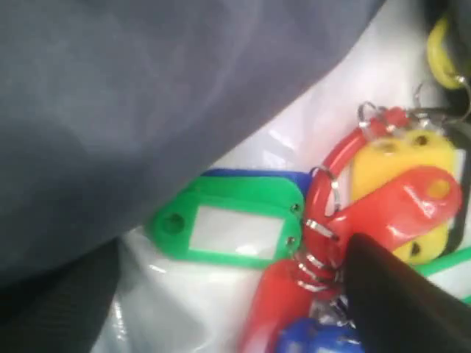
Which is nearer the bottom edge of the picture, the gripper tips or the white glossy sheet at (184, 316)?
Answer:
the white glossy sheet at (184, 316)
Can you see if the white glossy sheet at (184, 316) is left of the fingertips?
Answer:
yep
